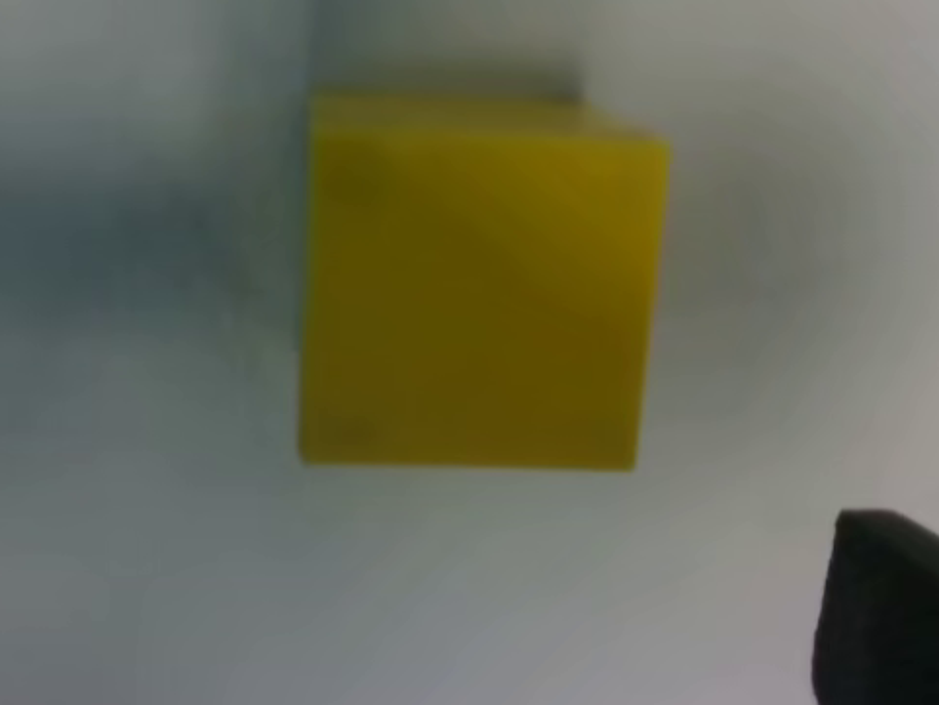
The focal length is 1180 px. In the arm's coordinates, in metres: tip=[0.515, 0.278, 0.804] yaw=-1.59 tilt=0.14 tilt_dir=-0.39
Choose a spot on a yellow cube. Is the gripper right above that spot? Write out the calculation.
Yellow cube: pixel (483, 301)
Where the gripper would land: (374, 491)
Error right in the image ≈ 0.013 m
Error up in the image ≈ 0.022 m
Image right, in the arm's axes = (cos(yaw), sin(yaw)) = (cos(-1.59), sin(-1.59)) = (-0.019, -1.000)
Image up, in the arm's axes = (-sin(yaw), cos(yaw)) = (1.000, -0.019)
Move = error right × image right + error up × image up = 0.013 × (-0.019, -1.000) + 0.022 × (1.000, -0.019) = (0.022, -0.013) m
Goal = tip + move = (0.515, 0.278) + (0.022, -0.013) = (0.537, 0.265) m
Distance to move = √(0.022² + (-0.013)²) = 0.026 m
Lined up (within 0.02 m)? 0.026 ≥ 0.02, so no
